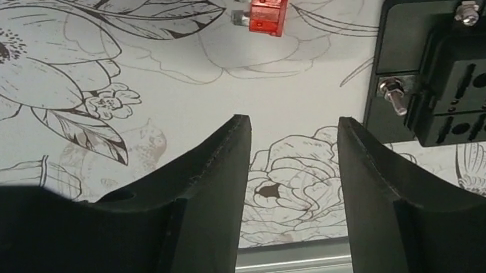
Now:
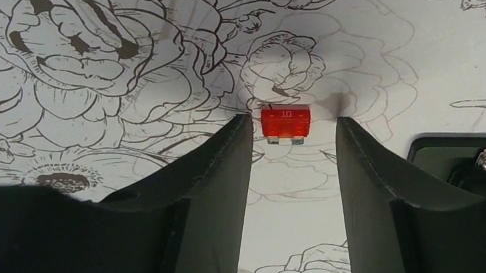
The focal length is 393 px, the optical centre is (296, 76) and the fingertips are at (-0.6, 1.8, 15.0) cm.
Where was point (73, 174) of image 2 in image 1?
out of view
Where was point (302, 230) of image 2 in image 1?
[269, 117]
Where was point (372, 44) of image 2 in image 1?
out of view
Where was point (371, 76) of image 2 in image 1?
out of view
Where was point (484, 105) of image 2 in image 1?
out of view
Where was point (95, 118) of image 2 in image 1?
out of view
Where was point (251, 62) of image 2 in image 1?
out of view
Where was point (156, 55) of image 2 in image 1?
out of view
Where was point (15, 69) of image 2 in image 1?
out of view
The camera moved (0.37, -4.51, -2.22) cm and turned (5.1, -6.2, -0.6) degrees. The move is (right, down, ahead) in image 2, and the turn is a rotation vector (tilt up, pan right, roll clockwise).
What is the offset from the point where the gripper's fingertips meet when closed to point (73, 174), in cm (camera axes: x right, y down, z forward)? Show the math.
In image 1: out of view, so can't triangulate
Estimated depth ≈ 17.3 cm
Right of the camera = (x − centre x) × depth / focal length = (73 − 296) × 17.3 / 393 = -9.8 cm
Down from the camera = (y − centre y) × depth / focal length = (174 − 76) × 17.3 / 393 = 4.3 cm
Offset = (right, down, depth) − fingertips = (-9.8, 4.3, 17.3) − (-0.6, 1.8, 15.0) = (-9.2, 2.5, 2.3) cm
Is that point where the fingertips would close? no
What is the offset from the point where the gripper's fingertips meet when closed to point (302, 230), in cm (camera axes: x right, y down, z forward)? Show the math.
In image 1: (269, 117)
Lens distortion: small
With the camera's turn undone = (269, 117) rotated by (-5.1, 6.2, 0.6) degrees = (311, 153)
Parallax in y = 153 − 230 = -77 px
Pixels from centre = 153 − 76 = 77 px
Depth = (focal length × move down − pixels from centre × move ahead) / parallax = (393 × (-4.51) − 77 × (-2.22)) / (-77) = (-1772.43 − (-170.94)) / (-77) = -1601.49 / (-77) = 20.8 cm
Right of the camera = (x − centre x) × depth / focal length = (302 − 296) × 20.8 / 393 = 0.3 cm
Down from the camera = (y − centre y) × depth / focal length = (230 − 76) × 20.8 / 393 = 8.2 cm
Offset = (right, down, depth) − fingertips = (0.3, 8.2, 20.8) − (-0.6, 1.8, 15.0) = (0.9, 6.4, 5.8) cm
Is that point where the fingertips would close? no
